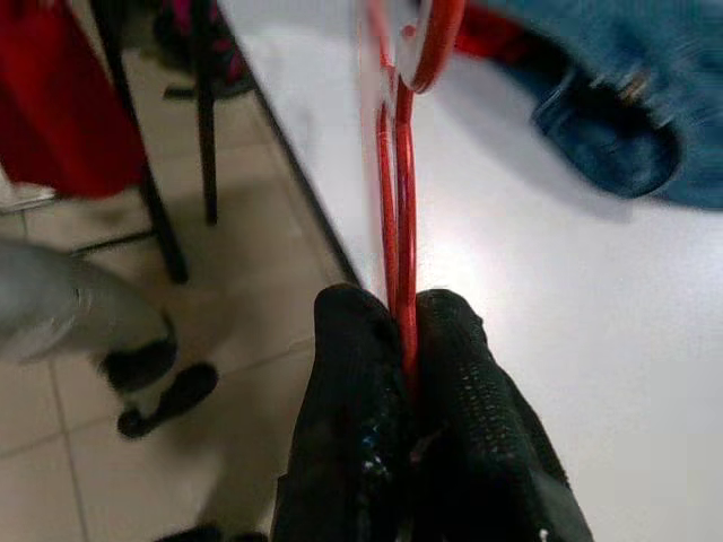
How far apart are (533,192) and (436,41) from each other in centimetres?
20.2

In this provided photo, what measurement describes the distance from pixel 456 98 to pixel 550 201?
3.18 inches

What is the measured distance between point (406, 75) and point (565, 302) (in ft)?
0.58

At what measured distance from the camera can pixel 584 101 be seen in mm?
271

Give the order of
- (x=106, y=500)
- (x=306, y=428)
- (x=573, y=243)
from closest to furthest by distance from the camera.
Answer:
(x=306, y=428) → (x=573, y=243) → (x=106, y=500)

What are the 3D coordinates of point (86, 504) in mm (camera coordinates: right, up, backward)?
(-443, -380, -735)

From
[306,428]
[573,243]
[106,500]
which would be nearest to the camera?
[306,428]

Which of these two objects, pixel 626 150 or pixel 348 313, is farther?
pixel 626 150

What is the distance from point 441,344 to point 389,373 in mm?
12

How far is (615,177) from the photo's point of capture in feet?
0.86

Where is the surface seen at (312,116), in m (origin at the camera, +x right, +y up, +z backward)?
(-0.027, 0.080, -0.245)

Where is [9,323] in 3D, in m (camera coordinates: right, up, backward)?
(-0.269, -0.043, -0.348)

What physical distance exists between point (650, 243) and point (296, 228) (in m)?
0.81

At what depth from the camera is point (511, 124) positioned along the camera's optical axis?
0.867ft

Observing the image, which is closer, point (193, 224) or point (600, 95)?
point (600, 95)

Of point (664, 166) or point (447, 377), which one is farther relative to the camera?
point (664, 166)

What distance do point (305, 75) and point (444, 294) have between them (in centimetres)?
21.1

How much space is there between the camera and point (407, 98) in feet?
0.26

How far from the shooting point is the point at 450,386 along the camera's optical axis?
0.07m

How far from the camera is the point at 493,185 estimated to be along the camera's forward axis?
240mm

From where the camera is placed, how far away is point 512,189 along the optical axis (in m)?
0.24

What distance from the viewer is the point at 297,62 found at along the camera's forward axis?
0.26 m

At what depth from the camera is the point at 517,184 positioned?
0.24m
